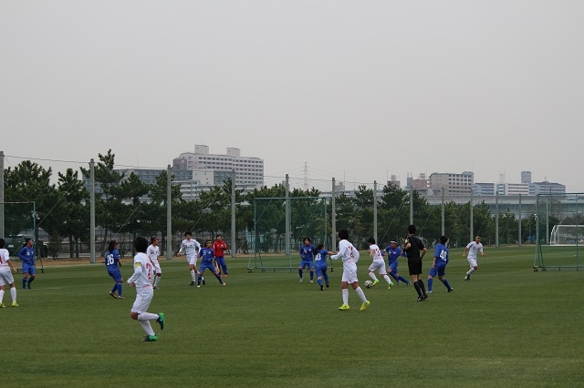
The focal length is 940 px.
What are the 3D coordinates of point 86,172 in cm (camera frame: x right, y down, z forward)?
(-1571, -164, 7162)

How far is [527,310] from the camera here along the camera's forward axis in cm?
2231

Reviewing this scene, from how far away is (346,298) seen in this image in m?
23.0

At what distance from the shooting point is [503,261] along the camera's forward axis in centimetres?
6034

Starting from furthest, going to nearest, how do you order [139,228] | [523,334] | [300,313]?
[139,228], [300,313], [523,334]

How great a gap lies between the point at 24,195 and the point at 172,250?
15582 mm

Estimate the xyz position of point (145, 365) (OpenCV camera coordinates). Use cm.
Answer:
(-212, 250, 1361)

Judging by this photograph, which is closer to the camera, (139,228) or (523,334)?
(523,334)

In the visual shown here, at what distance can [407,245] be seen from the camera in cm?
2633

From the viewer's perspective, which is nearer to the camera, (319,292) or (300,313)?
(300,313)

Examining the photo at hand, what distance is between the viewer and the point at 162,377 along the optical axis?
12.5 metres

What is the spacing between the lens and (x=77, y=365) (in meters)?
13.7

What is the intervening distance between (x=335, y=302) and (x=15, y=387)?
580 inches

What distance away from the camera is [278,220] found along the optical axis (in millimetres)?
52656

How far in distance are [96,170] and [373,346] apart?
203 ft

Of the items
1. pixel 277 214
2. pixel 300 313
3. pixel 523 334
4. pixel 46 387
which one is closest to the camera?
pixel 46 387

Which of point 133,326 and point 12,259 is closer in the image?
point 133,326

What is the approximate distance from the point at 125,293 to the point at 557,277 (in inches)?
717

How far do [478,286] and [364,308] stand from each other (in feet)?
36.9

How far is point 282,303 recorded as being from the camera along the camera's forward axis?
2578cm

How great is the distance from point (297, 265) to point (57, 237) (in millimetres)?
24034

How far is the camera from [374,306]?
957 inches

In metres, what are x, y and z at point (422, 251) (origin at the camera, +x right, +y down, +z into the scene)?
(3.75, 1.67, 27.05)
